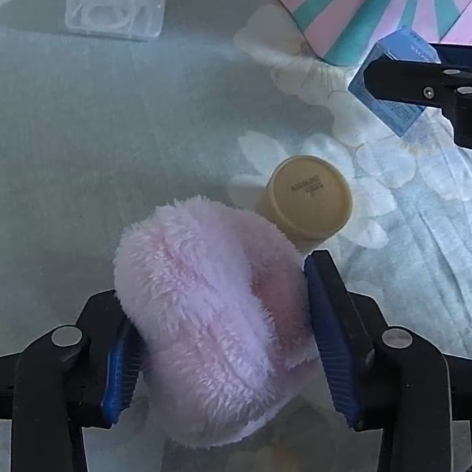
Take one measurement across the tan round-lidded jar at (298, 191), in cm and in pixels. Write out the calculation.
Actual size ≈ 3.3 cm
Endpoints: (274, 170), (340, 229)
Size in pixels = √((340 − 274)² + (229 − 170)²) = 89 px
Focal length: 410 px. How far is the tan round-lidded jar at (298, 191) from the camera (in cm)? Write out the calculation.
Distance from the camera = focal length × actual size / size in pixels = 410 × 3.3 / 89 = 15.2 cm
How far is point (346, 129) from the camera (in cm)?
23.7
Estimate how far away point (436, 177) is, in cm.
23.7
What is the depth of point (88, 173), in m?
0.181
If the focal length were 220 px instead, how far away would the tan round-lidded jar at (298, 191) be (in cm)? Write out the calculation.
Distance from the camera = focal length × actual size / size in pixels = 220 × 3.3 / 89 = 8.2 cm
